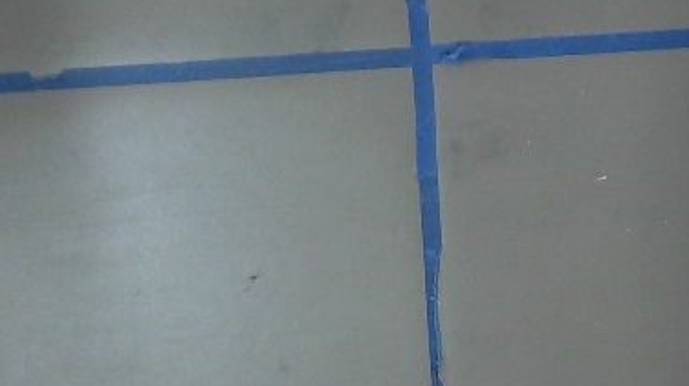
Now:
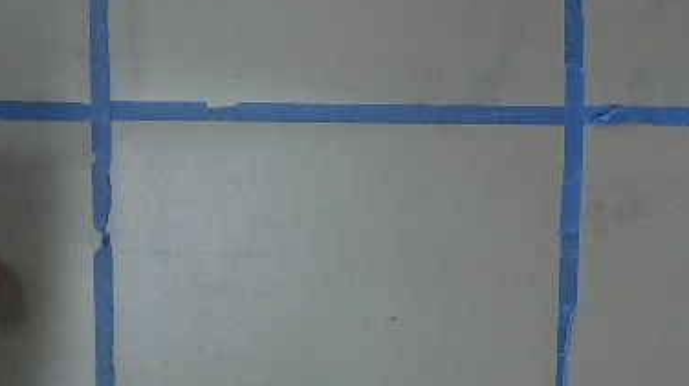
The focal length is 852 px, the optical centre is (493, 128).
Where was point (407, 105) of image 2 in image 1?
[244, 58]
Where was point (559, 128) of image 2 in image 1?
[407, 71]
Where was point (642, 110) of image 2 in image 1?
[492, 45]
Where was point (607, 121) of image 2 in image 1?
[456, 59]
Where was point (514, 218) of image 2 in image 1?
[368, 167]
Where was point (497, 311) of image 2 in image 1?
[361, 262]
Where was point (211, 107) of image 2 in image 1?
[35, 76]
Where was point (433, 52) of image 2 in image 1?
[265, 0]
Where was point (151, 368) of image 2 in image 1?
[10, 348]
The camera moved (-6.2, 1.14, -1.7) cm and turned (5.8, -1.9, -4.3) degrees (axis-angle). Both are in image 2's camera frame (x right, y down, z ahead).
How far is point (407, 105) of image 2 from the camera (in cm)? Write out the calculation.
Match in image 1: (244, 58)
Lens distortion: small
Without the rotation = (244, 58) rotated by (-5.8, 1.9, 4.3) degrees = (278, 127)
Parallax in x = 278 - 407 = -129 px
Pixels from centre = 278 - 493 = -215 px
Depth = (focal length * move right - pixels from centre * move ahead) / parallax = (852 * (-6.2) - (-215) * (-1.7)) / (-129) = (-5282.4 - 365.5) / (-129) = -5647.9 / (-129) = 43.8 cm
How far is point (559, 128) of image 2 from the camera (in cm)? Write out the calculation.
Match in image 1: (407, 71)
Lens distortion: small
Without the rotation = (407, 71) rotated by (-5.8, 1.9, 4.3) degrees = (437, 152)
Parallax in x = 437 - 559 = -122 px
Pixels from centre = 437 - 493 = -56 px
Depth = (focal length * move right - pixels from centre * move ahead) / parallax = (852 * (-6.2) - (-56) * (-1.7)) / (-122) = (-5282.4 - 95.2) / (-122) = -5377.6 / (-122) = 44.1 cm
